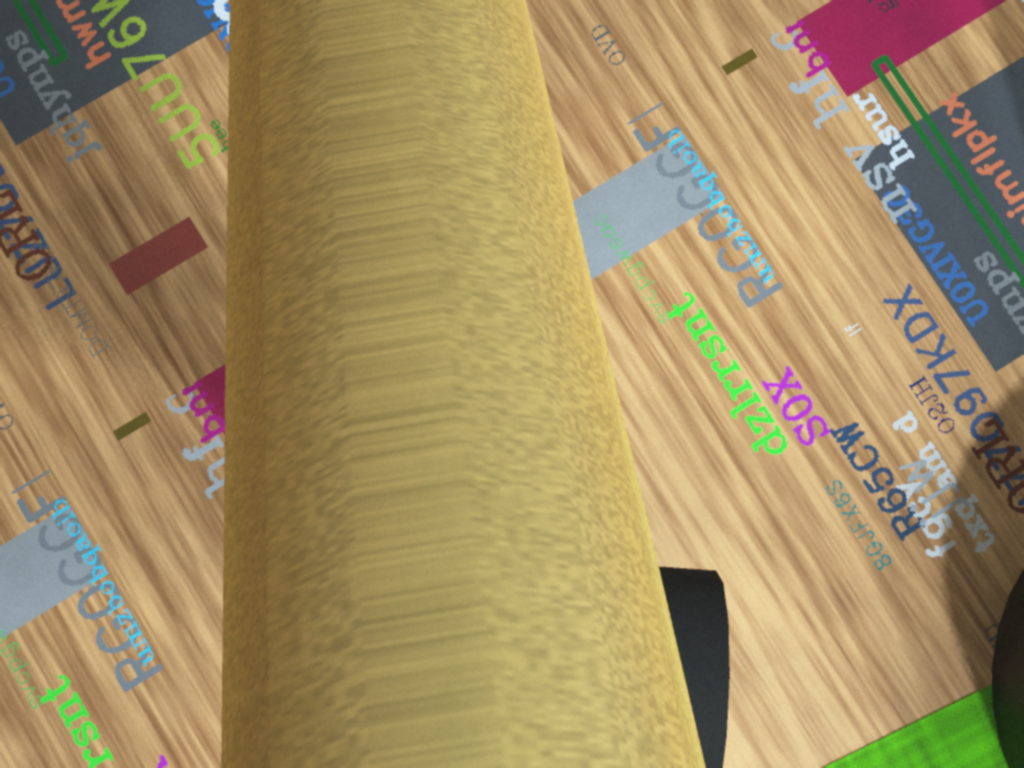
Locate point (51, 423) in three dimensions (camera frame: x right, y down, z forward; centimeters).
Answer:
(-17.8, 1.5, 54.8)

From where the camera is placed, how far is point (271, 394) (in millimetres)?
157

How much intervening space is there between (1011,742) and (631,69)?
29.4 centimetres

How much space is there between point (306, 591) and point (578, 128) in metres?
0.447

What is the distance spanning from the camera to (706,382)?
1.806 ft

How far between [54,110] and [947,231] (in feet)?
1.175

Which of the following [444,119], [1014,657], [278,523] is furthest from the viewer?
[1014,657]

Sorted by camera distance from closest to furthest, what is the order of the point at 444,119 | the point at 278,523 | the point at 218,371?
1. the point at 278,523
2. the point at 444,119
3. the point at 218,371

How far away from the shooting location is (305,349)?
0.517ft

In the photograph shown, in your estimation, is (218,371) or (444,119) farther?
(218,371)

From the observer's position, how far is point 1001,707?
522mm

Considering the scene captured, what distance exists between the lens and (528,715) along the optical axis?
4.90 inches

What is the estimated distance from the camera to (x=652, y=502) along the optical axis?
544 millimetres

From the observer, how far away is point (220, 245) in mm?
558

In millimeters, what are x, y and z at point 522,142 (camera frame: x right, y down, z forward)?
(1, -32, 187)

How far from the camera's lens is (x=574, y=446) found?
0.151 m

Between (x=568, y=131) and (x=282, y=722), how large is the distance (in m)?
0.457

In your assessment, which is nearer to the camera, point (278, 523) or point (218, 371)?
point (278, 523)

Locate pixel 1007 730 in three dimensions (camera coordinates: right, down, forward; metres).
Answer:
(0.181, 0.127, 0.518)

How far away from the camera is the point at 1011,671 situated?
1.677 ft

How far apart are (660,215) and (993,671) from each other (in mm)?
215

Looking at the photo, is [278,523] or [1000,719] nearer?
[278,523]

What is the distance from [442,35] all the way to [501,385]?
6.4 cm
